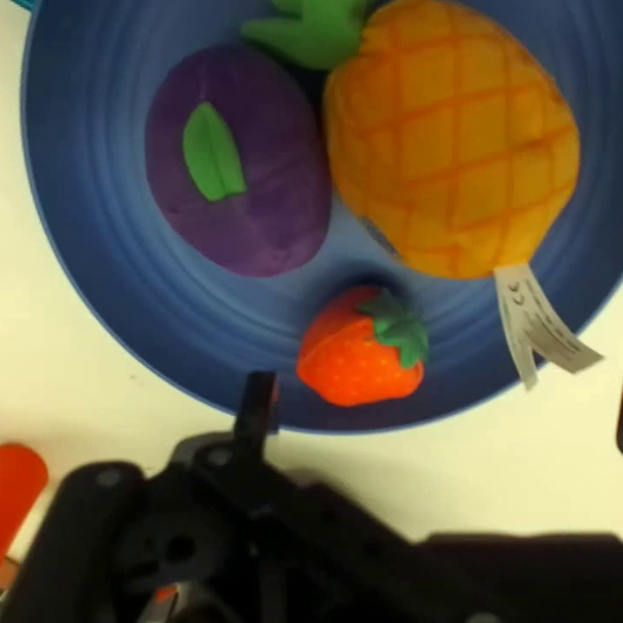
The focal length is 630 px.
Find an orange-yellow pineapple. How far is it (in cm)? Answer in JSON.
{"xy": [459, 156], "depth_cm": 19.6}
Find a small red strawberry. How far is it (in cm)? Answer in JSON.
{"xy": [355, 362], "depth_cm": 26.0}
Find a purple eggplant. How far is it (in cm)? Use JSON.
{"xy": [277, 182], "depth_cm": 21.8}
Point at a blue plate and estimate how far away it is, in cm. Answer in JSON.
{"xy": [83, 260], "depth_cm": 27.2}
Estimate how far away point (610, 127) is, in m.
0.261
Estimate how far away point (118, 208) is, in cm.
28.1
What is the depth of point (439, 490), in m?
0.347
